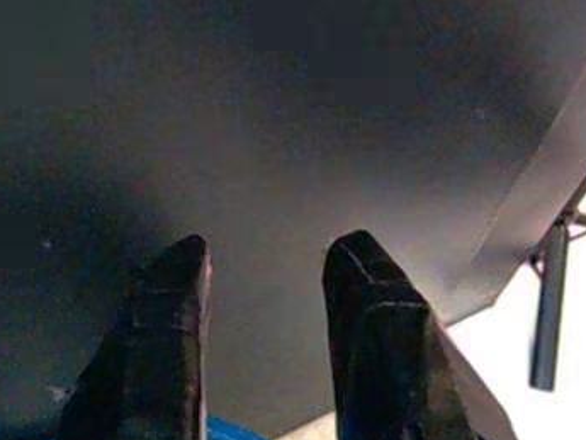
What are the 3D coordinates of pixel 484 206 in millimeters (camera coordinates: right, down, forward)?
(165, -13, 629)

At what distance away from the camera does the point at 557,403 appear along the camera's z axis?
863mm

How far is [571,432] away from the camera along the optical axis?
844mm

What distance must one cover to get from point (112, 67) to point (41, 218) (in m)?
0.08

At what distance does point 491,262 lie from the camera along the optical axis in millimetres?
786

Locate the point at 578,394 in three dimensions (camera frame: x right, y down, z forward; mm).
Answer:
(331, 204, 874)

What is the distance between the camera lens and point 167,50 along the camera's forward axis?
10.59 inches

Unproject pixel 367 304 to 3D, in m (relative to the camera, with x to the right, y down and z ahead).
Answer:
(0.009, 0.010, 0.084)

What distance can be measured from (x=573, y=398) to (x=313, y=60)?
687 mm

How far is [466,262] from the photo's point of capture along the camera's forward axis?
2.376 feet

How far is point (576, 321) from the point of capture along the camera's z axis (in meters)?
0.94

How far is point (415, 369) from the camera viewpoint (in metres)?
0.08

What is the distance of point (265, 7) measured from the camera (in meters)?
0.29

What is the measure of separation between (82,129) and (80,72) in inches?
1.19

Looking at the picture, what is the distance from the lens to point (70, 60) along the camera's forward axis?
0.24m

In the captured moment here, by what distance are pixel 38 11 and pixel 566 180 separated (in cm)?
61.3

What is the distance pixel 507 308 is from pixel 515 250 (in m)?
0.15
